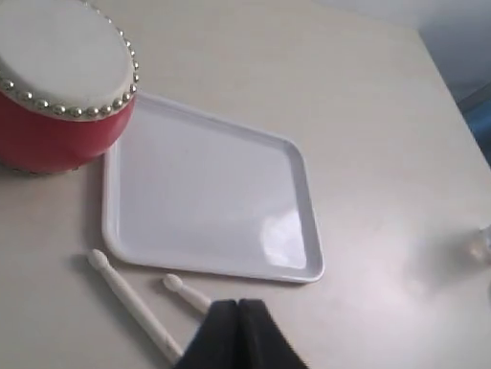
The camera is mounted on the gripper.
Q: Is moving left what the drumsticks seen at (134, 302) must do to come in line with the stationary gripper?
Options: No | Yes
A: No
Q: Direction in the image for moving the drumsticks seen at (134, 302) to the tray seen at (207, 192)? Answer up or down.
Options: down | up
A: up
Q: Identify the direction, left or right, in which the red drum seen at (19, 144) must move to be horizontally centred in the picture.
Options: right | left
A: right
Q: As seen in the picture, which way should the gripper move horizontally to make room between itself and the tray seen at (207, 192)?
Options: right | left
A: right
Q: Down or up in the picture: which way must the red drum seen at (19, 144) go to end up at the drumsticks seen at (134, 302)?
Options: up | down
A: down
